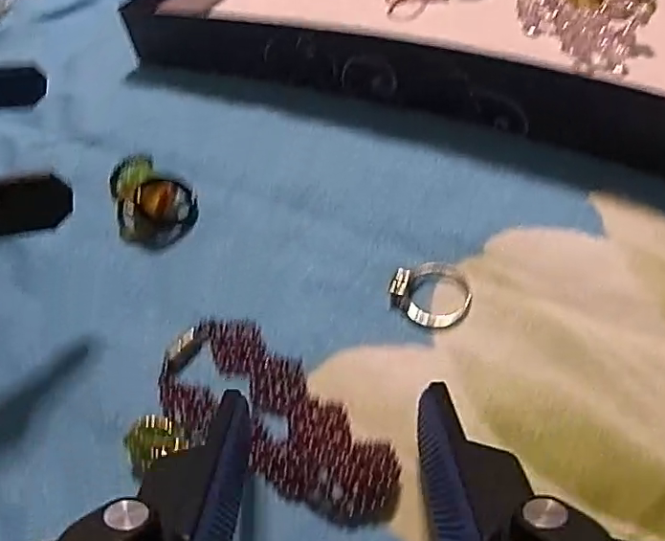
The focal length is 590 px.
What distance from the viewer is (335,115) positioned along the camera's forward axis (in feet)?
0.72

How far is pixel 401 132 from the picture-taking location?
20.5cm

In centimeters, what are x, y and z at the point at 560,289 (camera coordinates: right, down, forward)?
(6.2, 0.5, 15.2)

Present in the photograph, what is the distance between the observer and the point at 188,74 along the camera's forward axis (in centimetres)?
26.1

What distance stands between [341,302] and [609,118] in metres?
0.10

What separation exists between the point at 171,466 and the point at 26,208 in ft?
0.29

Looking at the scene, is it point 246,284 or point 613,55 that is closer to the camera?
point 246,284

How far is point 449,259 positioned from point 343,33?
0.09 m

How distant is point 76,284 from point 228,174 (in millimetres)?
66

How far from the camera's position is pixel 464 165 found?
0.622 feet

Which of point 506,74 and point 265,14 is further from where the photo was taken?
point 265,14

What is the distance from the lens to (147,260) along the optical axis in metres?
0.18

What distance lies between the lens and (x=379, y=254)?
0.17m

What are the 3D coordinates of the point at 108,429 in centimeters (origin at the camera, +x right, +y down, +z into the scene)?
(-6.0, 4.3, 14.6)

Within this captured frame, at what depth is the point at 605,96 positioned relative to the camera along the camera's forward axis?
6.41 inches

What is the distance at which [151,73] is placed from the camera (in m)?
0.27

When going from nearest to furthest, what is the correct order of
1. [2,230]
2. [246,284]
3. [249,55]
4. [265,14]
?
[2,230], [246,284], [249,55], [265,14]
